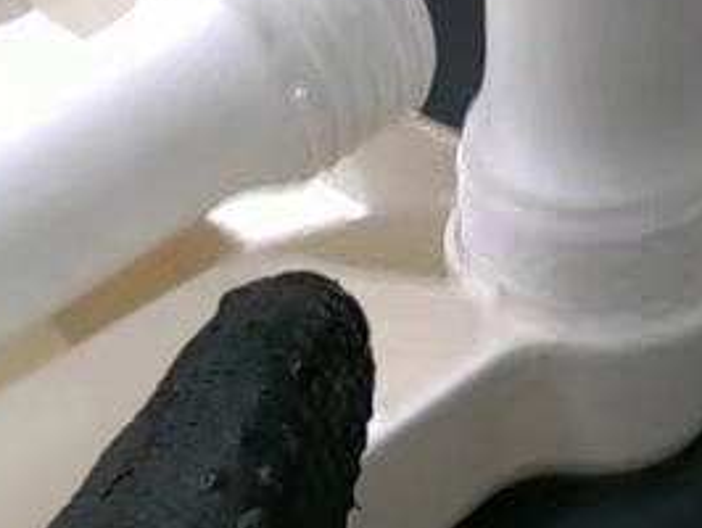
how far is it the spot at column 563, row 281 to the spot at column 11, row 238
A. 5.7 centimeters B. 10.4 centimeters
B
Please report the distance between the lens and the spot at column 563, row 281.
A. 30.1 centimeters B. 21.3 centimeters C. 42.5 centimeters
B
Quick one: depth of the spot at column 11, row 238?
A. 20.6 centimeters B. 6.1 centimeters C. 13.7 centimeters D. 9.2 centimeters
A
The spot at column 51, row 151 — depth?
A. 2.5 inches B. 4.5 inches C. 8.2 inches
C
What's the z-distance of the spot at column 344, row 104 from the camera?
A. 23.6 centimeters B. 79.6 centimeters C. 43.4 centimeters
A
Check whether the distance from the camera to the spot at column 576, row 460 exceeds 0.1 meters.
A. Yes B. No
A
